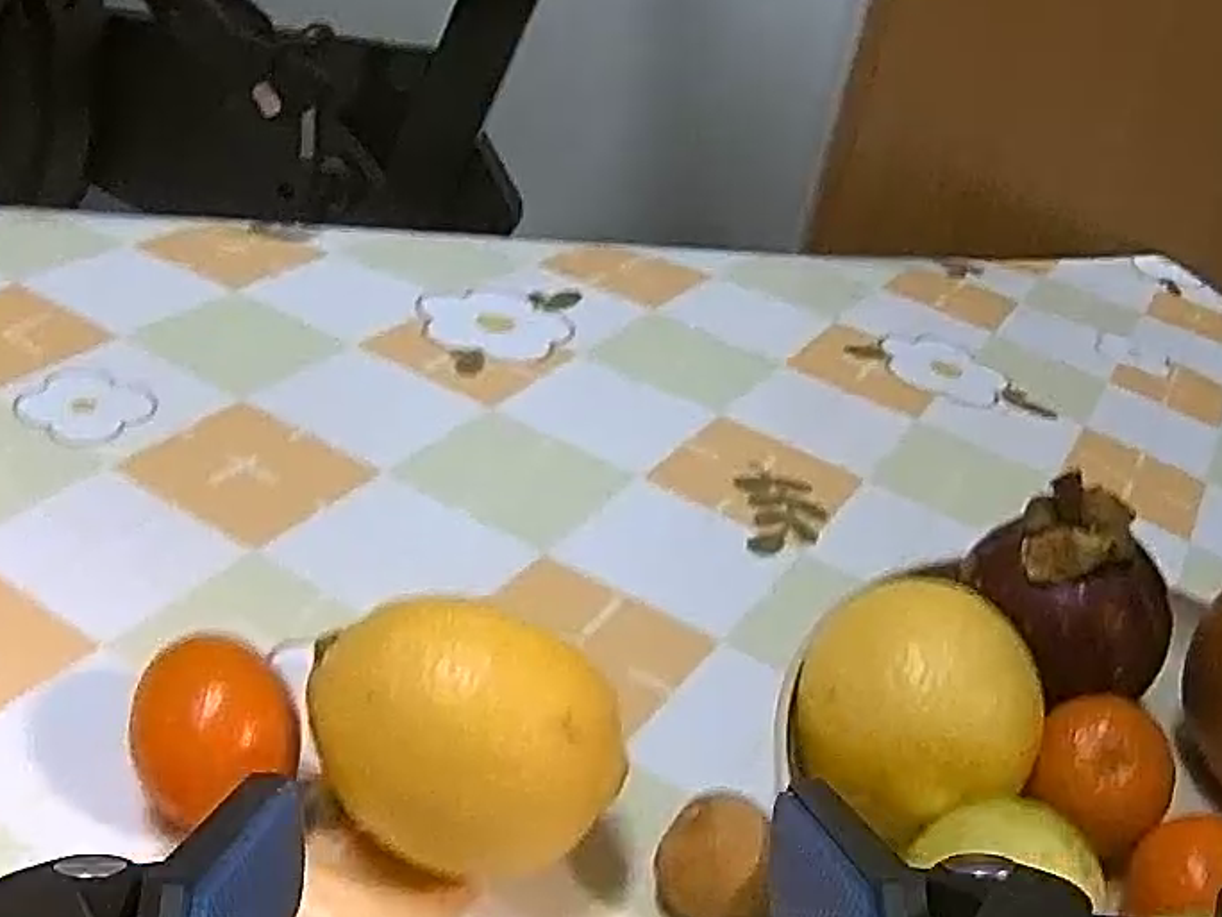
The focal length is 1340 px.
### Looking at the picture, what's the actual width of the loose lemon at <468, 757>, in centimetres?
6.2 cm

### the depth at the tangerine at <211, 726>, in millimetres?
251 mm

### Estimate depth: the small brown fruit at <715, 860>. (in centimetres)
25.9 cm

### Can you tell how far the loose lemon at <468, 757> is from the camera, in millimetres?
241 mm

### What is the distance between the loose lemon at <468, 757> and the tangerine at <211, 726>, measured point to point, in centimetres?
5.2 cm

